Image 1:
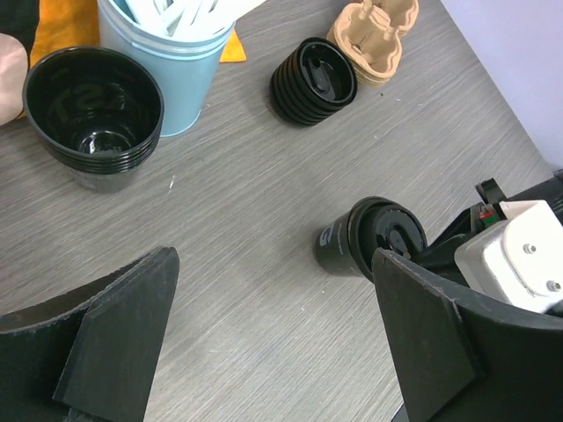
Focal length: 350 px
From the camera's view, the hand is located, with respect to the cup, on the right.
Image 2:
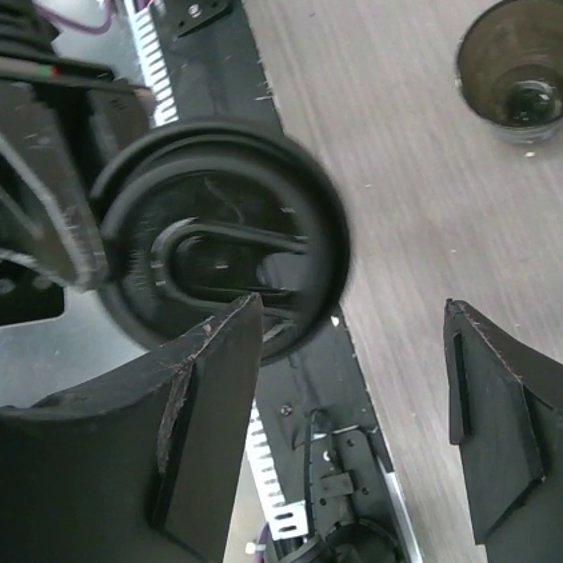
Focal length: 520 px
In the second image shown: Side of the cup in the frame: right.
